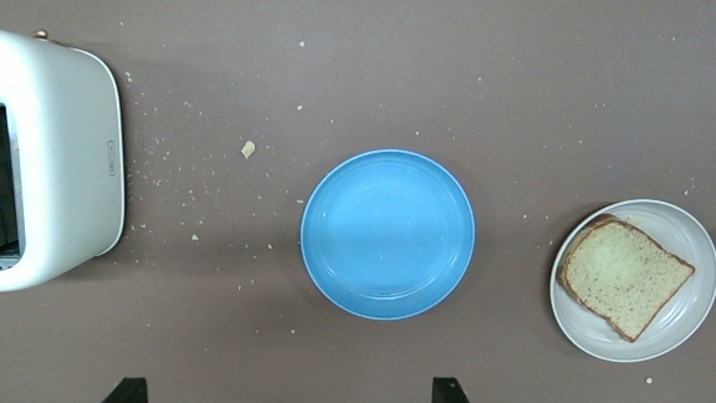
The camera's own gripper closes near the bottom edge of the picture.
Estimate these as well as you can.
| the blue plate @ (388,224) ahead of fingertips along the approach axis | 400 millimeters |
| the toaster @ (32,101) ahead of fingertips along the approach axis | 234 millimeters |
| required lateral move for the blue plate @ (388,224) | Right |
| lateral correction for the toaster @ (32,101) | Left |
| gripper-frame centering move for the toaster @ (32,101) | Left by 224 millimeters and up by 126 millimeters |
